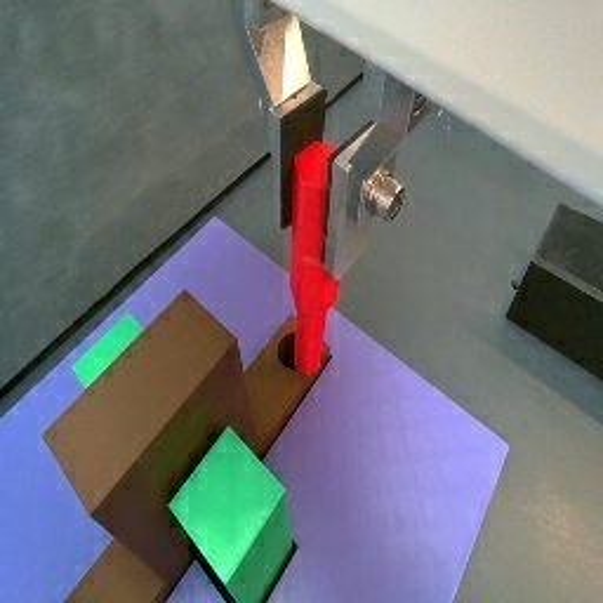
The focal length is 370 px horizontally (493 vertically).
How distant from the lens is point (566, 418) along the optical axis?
0.25 metres

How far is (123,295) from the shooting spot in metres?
0.33

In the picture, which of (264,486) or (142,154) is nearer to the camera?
(264,486)

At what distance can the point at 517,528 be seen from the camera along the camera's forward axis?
220mm

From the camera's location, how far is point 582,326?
0.842 feet

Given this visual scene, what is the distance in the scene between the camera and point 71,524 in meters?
0.18

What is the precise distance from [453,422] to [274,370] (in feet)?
0.33

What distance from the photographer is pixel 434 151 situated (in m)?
0.42

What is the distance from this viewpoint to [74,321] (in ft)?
1.01

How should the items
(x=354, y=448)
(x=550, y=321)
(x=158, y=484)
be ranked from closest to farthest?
(x=158, y=484) < (x=354, y=448) < (x=550, y=321)

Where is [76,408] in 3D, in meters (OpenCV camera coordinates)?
(-0.072, 0.026, 0.122)

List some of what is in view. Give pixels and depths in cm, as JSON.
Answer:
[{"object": "red rod", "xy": [309, 260], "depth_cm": 15.5}]

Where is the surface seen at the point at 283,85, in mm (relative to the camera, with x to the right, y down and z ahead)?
(-4, -56, 125)

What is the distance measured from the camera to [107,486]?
109 millimetres

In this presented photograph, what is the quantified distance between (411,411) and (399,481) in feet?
0.10

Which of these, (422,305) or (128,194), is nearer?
(422,305)

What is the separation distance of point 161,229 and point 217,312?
14.2 cm

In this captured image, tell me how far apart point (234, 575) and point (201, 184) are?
306 mm
